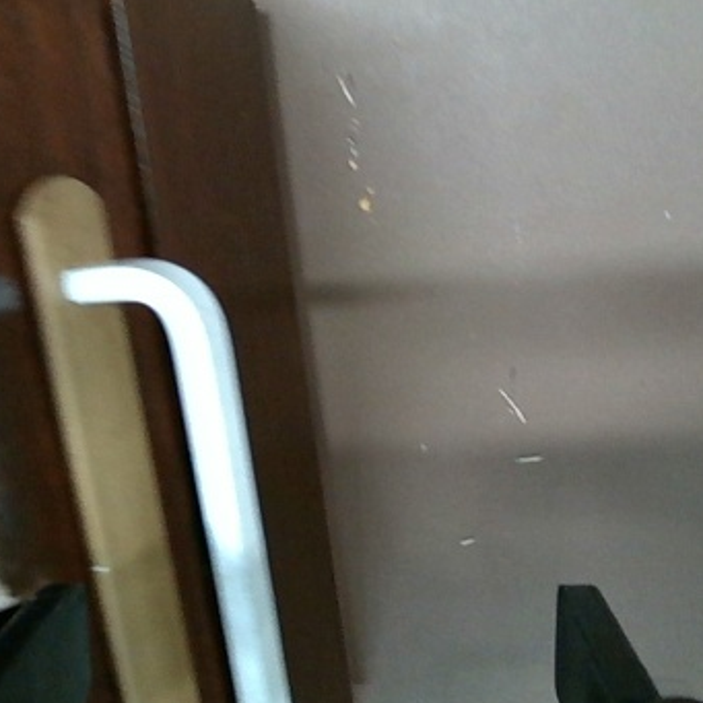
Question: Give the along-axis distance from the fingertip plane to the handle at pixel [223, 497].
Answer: 0.6 inches

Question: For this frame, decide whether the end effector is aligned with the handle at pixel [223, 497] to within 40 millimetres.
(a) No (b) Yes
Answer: (b)

